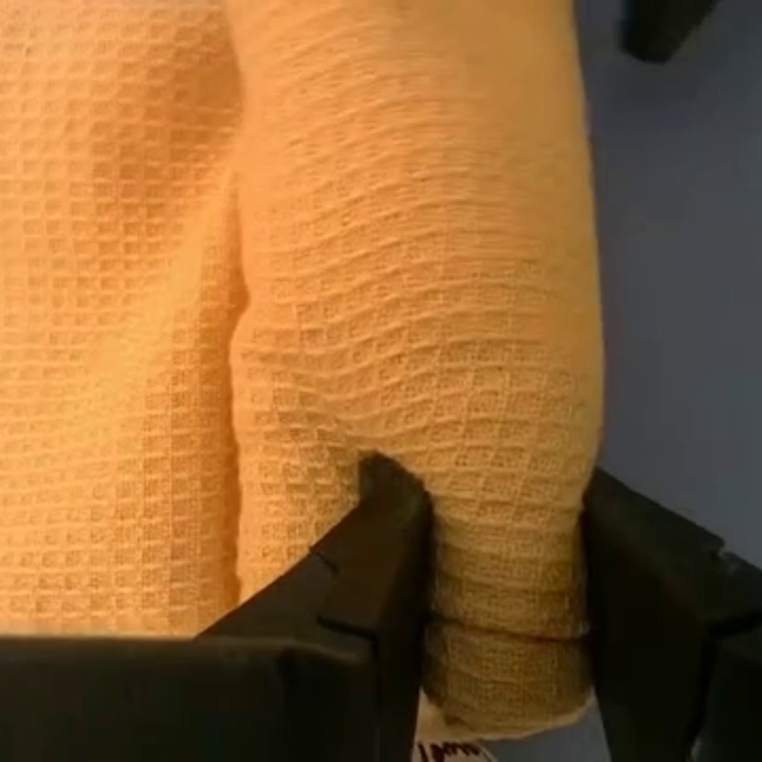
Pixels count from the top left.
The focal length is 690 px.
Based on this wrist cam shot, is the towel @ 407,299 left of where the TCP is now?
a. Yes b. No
a. Yes

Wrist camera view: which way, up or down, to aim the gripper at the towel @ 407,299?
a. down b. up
b. up

